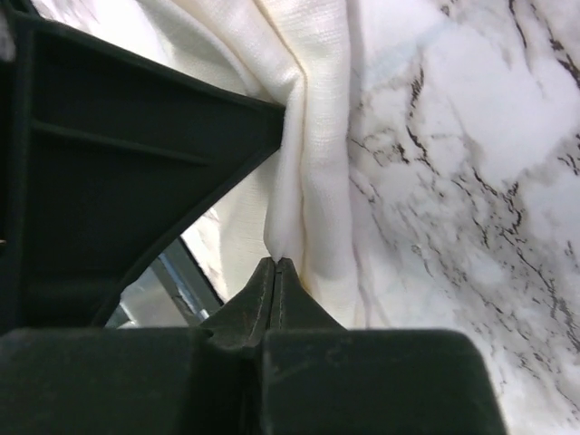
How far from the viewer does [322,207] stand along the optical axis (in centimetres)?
13.2

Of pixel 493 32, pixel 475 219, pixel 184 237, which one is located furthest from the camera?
pixel 184 237

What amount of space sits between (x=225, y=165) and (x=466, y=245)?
0.082 m

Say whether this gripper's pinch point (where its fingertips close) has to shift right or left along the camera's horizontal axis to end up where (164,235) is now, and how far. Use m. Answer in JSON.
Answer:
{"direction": "left", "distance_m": 0.030}

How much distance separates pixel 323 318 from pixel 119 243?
0.057m

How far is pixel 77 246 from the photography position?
88mm

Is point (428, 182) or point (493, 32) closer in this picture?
point (493, 32)

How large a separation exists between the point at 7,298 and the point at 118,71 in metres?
0.060

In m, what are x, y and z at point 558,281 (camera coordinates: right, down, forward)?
(0.075, 0.018, 0.099)

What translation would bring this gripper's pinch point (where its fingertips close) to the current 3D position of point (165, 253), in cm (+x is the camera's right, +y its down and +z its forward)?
(-12.2, 1.5, 20.9)

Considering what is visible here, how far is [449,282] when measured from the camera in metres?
0.127

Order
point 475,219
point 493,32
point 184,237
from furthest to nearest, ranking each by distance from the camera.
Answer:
point 184,237 → point 475,219 → point 493,32

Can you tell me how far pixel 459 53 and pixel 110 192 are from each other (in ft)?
0.316

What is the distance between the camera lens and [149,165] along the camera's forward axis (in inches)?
3.90

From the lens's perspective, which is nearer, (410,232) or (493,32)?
(493,32)

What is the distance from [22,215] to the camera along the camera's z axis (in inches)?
2.95

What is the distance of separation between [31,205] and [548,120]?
12.2 centimetres

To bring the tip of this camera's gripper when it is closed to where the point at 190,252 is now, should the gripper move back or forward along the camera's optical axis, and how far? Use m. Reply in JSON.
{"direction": "forward", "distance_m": 0.158}

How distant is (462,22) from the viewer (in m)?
0.085

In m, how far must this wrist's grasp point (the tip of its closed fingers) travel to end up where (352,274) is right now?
0.032

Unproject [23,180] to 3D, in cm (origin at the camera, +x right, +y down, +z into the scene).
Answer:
(-5.7, -0.8, 7.5)

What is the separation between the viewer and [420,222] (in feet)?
0.402

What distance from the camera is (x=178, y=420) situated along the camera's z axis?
32 mm

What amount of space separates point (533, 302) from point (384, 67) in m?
0.084

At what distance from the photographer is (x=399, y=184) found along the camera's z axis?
121 millimetres

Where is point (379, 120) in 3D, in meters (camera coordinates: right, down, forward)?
(0.028, -0.032, 0.114)

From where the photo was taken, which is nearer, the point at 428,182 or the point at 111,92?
the point at 111,92
